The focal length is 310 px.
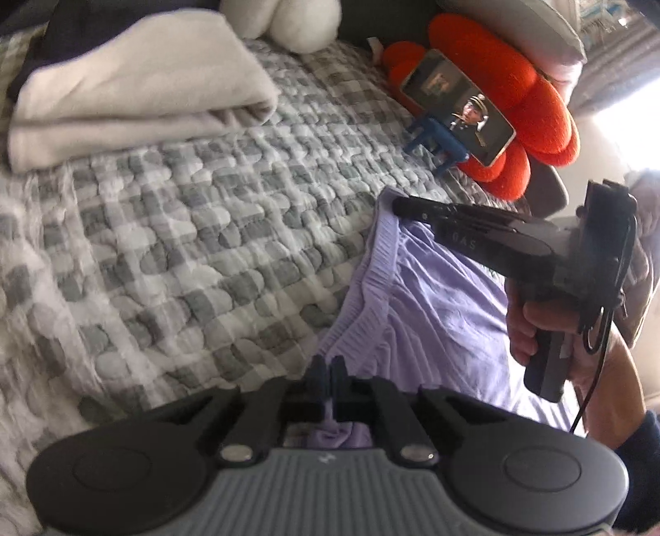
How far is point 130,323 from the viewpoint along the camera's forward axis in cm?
12.6

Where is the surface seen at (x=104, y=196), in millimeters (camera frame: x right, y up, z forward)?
(-129, 53, 139)

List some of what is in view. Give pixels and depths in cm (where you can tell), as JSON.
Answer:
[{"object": "ribbed elastic band", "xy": [371, 272]}, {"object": "bed", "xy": [173, 256], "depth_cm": 15.4}, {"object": "lilac garment", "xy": [437, 313], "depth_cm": 23.0}]

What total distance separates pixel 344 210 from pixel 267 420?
200 millimetres

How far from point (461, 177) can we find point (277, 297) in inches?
15.26

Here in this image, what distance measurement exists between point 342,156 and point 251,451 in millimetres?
275

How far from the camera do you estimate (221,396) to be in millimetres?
89

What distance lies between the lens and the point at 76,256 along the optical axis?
11.8 cm

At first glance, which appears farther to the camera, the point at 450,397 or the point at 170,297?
the point at 170,297

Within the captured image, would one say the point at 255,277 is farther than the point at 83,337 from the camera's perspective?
Yes

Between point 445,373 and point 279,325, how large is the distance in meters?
0.126

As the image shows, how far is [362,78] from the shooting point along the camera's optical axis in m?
0.338

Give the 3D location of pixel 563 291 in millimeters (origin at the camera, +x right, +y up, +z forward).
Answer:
(192, -2, 196)

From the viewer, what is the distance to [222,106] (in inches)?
6.83

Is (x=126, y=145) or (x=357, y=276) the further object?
(x=357, y=276)

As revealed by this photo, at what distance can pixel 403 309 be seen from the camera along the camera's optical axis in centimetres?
22.0

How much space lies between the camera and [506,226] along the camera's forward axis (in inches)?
9.58

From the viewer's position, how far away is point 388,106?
1.165ft
